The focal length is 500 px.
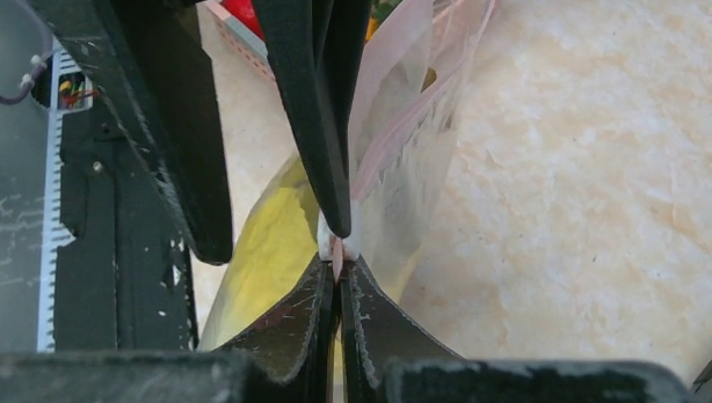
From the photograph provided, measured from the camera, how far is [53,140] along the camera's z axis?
0.512m

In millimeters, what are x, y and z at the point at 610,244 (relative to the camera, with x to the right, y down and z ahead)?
(236, 40, 465)

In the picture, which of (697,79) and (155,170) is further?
(697,79)

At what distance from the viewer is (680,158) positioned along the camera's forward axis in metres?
0.507

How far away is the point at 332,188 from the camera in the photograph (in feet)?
0.357

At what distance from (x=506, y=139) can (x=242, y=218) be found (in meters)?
0.277

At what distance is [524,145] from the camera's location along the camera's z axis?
0.514 metres

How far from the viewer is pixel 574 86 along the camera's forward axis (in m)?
0.548

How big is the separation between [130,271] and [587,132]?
1.543 feet

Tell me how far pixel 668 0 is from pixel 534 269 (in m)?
0.411

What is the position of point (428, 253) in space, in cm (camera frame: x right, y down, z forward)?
(6.6, 4.7, 46.2)

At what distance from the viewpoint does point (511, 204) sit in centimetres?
48.4

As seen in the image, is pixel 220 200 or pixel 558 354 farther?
pixel 558 354

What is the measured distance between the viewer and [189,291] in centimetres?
44.6

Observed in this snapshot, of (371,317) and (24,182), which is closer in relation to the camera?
(371,317)

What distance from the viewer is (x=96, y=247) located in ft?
1.501

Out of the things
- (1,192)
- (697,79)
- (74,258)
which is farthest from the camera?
(697,79)

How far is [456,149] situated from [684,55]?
30.4 cm

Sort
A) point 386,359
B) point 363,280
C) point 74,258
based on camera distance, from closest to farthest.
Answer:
point 386,359 → point 363,280 → point 74,258

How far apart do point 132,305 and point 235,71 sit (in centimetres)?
27.3

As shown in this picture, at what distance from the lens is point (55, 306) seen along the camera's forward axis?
1.420 feet

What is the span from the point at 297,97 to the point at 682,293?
18.52 inches

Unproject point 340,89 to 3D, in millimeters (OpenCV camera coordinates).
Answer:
(-4, -28, 125)
